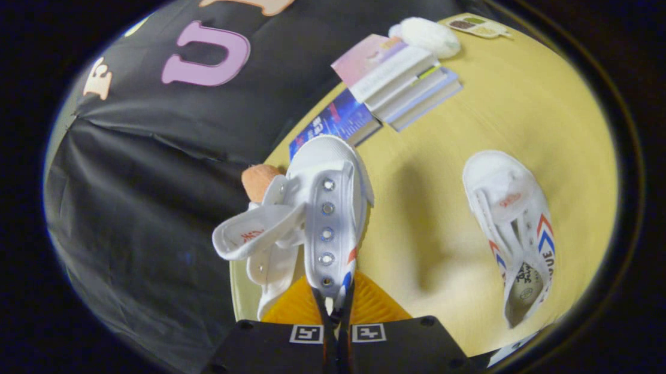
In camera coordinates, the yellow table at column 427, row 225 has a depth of 25.9 centimetres.
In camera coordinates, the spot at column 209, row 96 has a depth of 55.1 centimetres.
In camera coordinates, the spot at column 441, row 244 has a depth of 23.5 centimetres.
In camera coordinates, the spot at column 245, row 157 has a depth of 86.2 centimetres.
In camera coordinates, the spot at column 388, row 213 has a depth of 31.3 centimetres.
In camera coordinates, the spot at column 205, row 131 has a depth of 67.9 centimetres.
